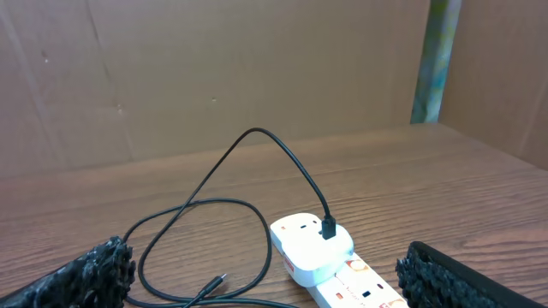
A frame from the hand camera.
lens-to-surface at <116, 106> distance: 0.565 metres
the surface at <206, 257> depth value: 0.343 metres
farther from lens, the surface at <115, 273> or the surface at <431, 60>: The surface at <431, 60>
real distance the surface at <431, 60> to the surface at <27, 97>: 0.866 metres
